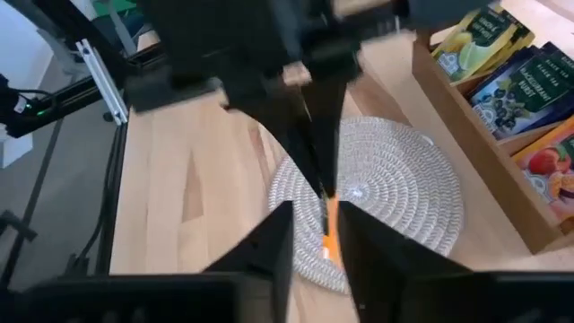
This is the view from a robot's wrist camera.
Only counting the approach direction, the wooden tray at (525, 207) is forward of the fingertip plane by 102 millimetres.
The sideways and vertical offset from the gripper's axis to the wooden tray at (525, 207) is 172 millimetres to the right and 56 millimetres down.
